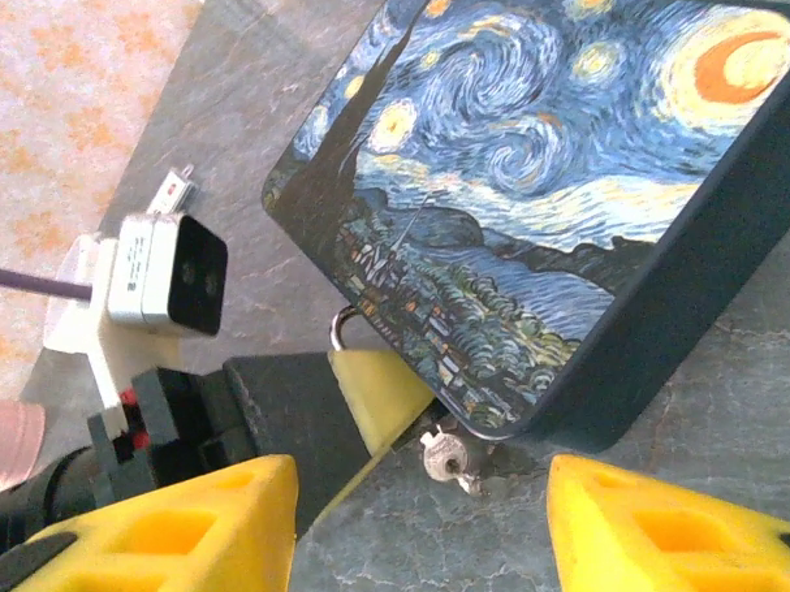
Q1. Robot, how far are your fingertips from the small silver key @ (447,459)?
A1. 9.1 cm

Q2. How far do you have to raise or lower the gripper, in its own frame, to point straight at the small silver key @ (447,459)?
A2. 6.1 cm down

